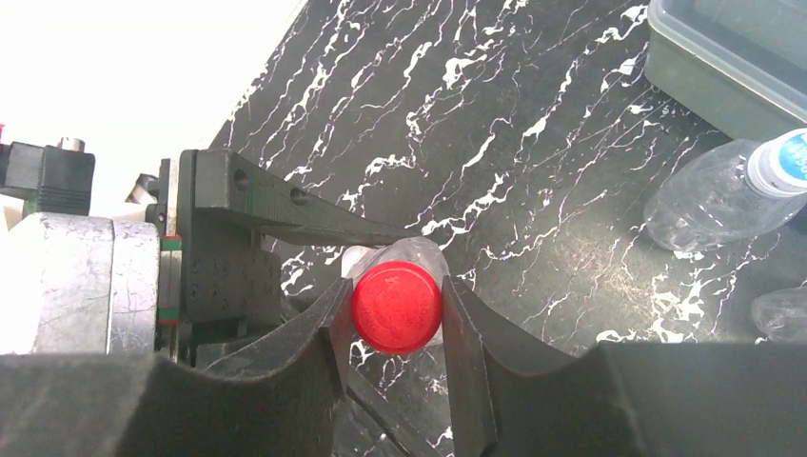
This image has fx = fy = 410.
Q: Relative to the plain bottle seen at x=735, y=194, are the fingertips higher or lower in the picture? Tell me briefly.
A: The fingertips are lower in the picture.
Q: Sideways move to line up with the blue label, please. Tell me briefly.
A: Around 19.1 cm right.
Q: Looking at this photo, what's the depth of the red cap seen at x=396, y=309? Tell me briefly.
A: About 13.7 cm.
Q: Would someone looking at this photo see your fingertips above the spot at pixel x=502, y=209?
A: No.
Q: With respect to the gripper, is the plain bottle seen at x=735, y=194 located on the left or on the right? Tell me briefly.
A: Going by the photo, right.
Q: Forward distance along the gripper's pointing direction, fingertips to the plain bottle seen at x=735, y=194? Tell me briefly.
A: 8.8 cm in the pointing direction.
